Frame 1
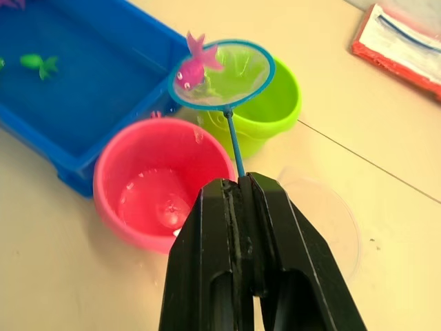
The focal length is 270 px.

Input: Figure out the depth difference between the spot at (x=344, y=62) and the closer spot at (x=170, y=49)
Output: 16.8 centimetres.
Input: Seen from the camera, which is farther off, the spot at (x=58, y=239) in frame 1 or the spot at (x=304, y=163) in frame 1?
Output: The spot at (x=304, y=163) in frame 1.
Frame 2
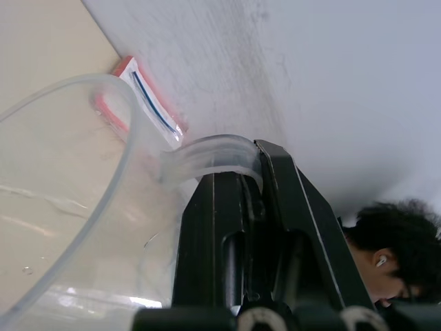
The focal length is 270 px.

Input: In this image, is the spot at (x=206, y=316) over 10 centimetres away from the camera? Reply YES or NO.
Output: NO.
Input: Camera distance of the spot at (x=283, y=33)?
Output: 53.7 centimetres.
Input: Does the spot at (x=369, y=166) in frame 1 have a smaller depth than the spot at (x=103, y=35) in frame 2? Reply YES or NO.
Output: YES.
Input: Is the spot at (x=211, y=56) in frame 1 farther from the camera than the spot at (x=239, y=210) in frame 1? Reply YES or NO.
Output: YES.
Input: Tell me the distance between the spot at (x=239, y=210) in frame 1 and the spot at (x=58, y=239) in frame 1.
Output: 24.5 centimetres.
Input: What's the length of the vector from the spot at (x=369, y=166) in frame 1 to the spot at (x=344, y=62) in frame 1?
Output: 21.3 centimetres.
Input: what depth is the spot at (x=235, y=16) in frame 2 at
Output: 51.4 centimetres.
